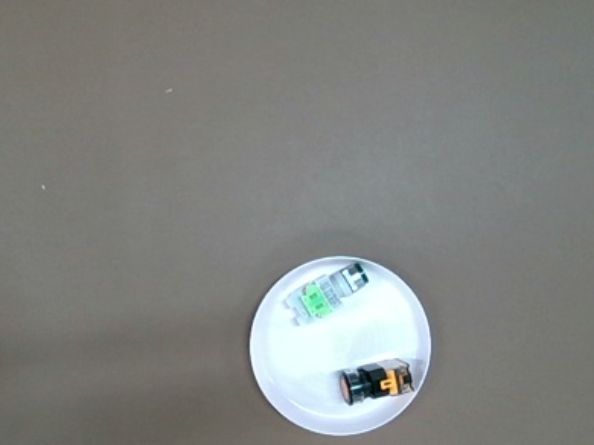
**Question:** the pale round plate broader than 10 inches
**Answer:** No

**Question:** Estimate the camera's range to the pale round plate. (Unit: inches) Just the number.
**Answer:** 24.5

